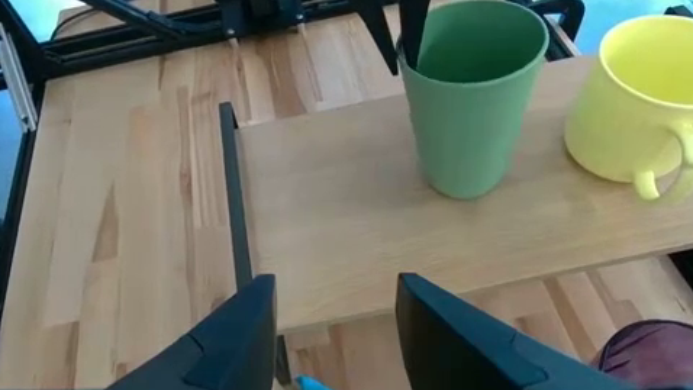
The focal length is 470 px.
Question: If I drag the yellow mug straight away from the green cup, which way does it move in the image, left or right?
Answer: right

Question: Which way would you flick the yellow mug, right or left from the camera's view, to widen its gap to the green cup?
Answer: right

